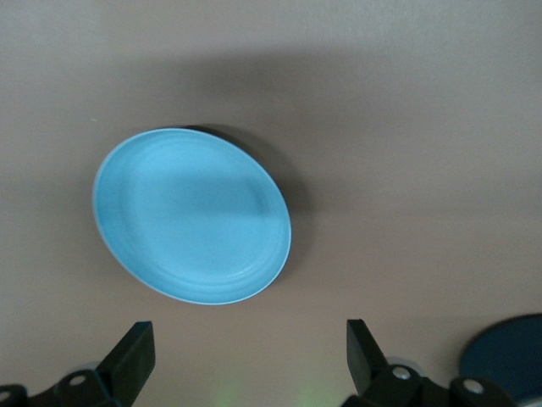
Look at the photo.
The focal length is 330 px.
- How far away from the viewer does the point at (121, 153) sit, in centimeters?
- Roughly 31.0 centimeters from the viewpoint.
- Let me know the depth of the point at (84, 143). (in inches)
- Its depth is about 12.9 inches.
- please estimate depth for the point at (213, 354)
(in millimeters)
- About 446 millimeters.
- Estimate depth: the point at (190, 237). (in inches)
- Looks like 14.0 inches.
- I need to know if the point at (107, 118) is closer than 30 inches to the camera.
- Yes
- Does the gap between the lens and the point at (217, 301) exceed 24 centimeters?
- Yes
